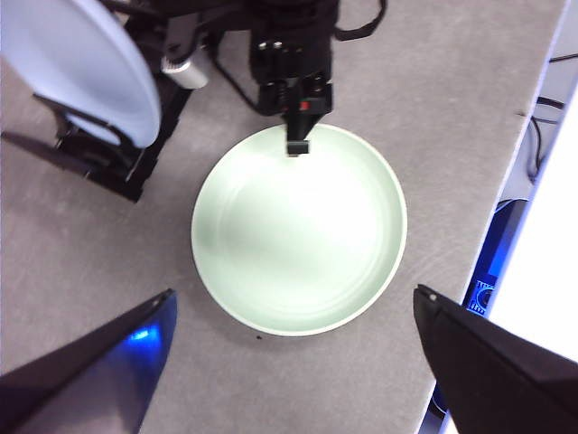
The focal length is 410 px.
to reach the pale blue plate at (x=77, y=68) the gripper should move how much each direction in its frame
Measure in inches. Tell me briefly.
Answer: Estimate: 8.6 in to the left, 2.7 in up and 12.8 in forward.
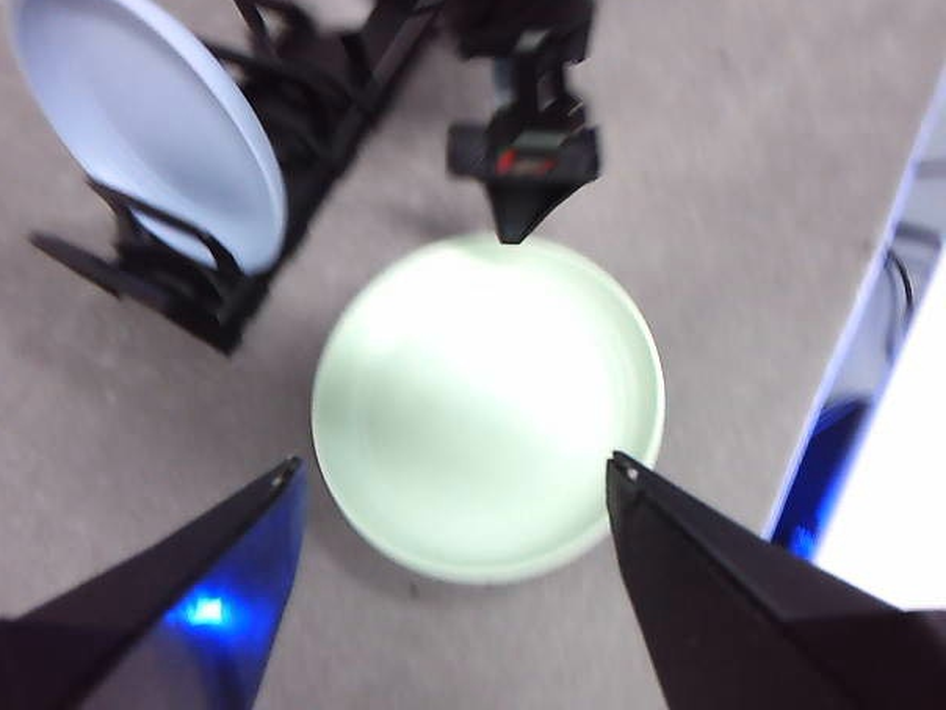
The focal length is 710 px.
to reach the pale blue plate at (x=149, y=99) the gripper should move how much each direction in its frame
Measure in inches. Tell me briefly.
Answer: Estimate: 7.4 in to the left, 2.1 in up and 13.5 in forward.
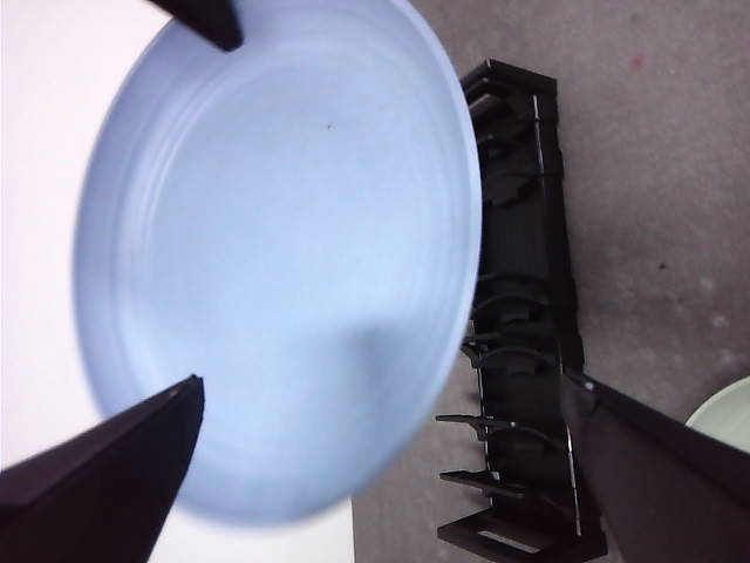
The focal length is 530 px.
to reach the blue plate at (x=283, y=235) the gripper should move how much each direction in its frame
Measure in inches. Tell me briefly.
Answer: Estimate: 1.7 in to the left, 0.4 in up and 4.1 in forward.
